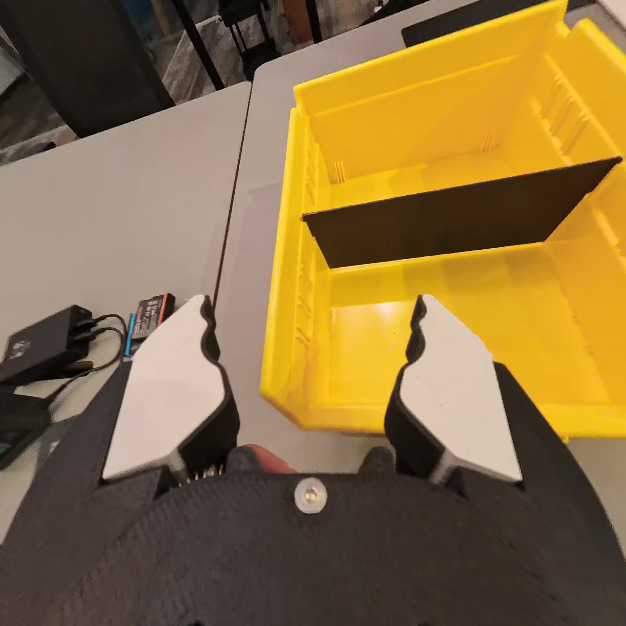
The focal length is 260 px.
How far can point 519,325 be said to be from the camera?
0.657 feet

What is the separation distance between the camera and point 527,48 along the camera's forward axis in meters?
0.210

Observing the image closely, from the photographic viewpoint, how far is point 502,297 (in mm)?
212

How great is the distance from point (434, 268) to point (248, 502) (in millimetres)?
238

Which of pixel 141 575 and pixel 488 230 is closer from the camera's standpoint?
pixel 141 575

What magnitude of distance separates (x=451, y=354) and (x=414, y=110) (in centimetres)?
26.8

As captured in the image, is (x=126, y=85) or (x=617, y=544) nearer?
(x=617, y=544)

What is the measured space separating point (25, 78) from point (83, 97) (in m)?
5.651

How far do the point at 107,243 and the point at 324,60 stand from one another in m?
0.485

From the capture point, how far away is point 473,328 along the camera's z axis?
8.20 inches

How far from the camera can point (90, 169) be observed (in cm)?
55.2

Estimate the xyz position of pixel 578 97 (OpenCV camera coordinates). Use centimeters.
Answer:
(18.3, -14.9, 18.1)

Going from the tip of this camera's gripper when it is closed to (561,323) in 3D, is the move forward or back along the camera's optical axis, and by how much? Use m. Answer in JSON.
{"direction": "forward", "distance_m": 0.051}

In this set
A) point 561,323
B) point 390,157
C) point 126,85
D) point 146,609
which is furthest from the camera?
point 126,85

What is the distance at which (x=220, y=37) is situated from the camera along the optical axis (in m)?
2.642

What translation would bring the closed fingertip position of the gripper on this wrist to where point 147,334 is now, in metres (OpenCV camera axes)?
(-0.184, 0.034, 0.149)

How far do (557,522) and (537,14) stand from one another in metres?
0.320

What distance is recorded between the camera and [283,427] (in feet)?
0.727

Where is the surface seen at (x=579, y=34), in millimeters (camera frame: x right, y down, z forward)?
(181, -189, 178)

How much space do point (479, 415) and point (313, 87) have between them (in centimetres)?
28.9

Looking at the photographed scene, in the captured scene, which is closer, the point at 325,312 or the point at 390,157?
the point at 325,312

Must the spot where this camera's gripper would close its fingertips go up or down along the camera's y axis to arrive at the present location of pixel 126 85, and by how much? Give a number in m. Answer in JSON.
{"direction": "up", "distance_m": 0.613}

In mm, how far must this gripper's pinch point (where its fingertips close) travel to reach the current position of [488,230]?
161

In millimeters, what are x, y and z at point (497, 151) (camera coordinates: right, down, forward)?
(192, -168, 273)

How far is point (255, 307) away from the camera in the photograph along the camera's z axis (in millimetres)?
285

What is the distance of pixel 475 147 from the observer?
27.7 centimetres

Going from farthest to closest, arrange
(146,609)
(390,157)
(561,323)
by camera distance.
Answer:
(390,157), (561,323), (146,609)
